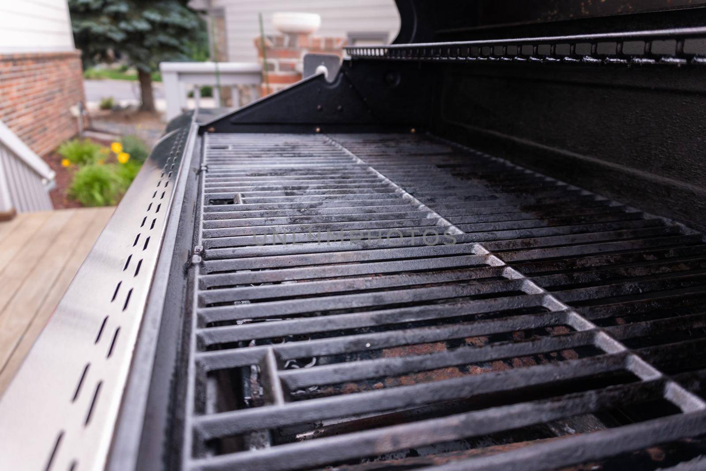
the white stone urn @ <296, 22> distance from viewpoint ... 4.90 meters
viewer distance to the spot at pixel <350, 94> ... 3.26 meters
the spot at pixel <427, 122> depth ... 3.39 meters
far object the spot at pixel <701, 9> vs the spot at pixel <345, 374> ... the spot at pixel <701, 9>
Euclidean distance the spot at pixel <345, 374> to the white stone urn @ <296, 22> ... 3.97 meters
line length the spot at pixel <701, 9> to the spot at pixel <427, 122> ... 1.53 meters
